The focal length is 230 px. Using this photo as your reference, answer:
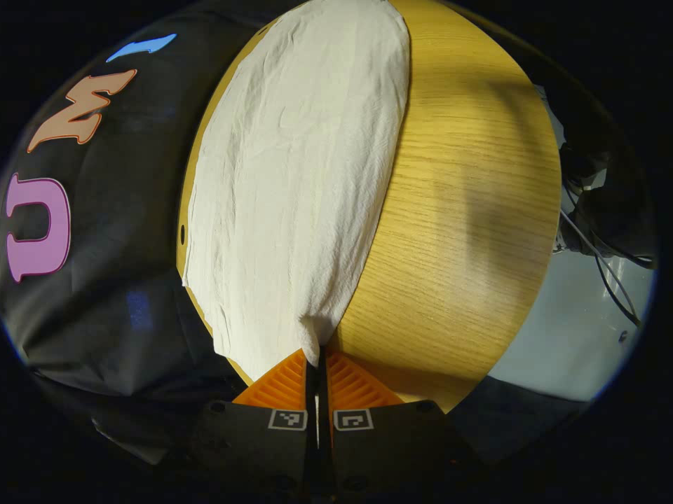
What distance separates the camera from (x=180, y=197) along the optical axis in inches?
20.70

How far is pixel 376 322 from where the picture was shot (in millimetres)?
104

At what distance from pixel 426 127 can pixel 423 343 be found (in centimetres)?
10.8

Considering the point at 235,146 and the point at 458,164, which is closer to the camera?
the point at 458,164

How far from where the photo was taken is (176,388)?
0.42 meters

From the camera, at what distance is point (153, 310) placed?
1.555 ft

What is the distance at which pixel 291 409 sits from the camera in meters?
0.07

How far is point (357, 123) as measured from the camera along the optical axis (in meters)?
0.09

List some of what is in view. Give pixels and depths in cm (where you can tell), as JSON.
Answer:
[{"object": "black cloth wall", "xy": [111, 231]}, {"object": "trousers", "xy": [293, 189], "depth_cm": 13.5}, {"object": "light wooden table", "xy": [468, 210], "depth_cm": 7.3}]

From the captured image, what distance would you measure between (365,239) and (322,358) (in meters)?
0.08

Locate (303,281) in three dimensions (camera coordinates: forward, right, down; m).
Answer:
(0.125, -0.018, 0.019)

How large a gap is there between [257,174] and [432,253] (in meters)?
0.15

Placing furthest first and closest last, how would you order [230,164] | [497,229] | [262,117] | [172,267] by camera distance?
[172,267] → [230,164] → [262,117] → [497,229]

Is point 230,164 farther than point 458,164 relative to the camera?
Yes

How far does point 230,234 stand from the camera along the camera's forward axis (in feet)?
0.66

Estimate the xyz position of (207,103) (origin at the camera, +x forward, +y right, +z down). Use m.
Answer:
(0.463, -0.389, -0.538)

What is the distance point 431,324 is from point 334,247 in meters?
0.06

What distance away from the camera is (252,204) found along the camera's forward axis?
171 millimetres
